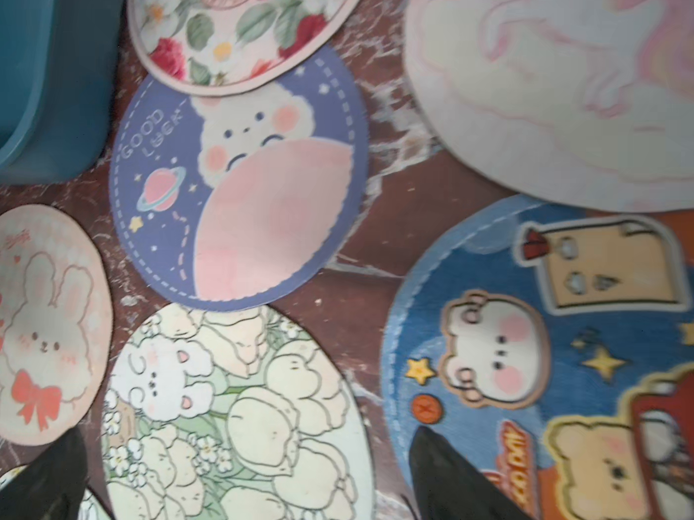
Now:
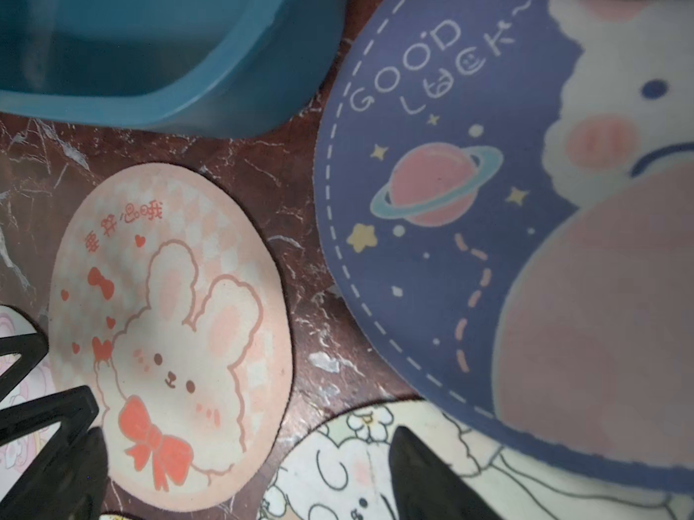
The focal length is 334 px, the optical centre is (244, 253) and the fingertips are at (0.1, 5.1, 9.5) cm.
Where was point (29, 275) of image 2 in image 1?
out of view
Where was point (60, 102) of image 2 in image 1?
out of view
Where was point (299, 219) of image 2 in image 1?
[107, 221]
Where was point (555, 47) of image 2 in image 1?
[195, 119]
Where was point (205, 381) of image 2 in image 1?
[64, 339]
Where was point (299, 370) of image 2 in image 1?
[116, 311]
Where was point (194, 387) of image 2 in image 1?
[58, 346]
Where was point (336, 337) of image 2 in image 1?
[132, 284]
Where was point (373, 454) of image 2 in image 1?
[155, 343]
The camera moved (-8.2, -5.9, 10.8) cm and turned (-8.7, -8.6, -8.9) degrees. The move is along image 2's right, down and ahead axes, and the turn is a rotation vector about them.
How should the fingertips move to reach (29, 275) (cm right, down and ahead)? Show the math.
In image 1: out of view, so can't triangulate
Depth by eye ≈ 25.0 cm
Right of the camera = (x - centre x) × depth / focal length = (29 - 244) × 25.0 / 334 = -16.1 cm
Down from the camera = (y - centre y) × depth / focal length = (275 - 253) × 25.0 / 334 = 1.6 cm
Offset = (right, down, depth) - fingertips = (-16.1, 1.6, 25.0) - (0.1, 5.1, 9.5) = (-16.2, -3.5, 15.5) cm
Is that point where the fingertips would close? no
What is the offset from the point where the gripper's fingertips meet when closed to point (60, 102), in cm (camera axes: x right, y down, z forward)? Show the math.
In image 1: out of view, so can't triangulate
Depth by eye ≈ 11.1 cm
Right of the camera ≈ -6.1 cm
Down from the camera ≈ -4.7 cm
Offset = (right, down, depth) - fingertips = (-6.1, -4.7, 11.1) - (0.1, 5.1, 9.5) = (-6.2, -9.8, 1.6) cm
Is that point where the fingertips would close? no
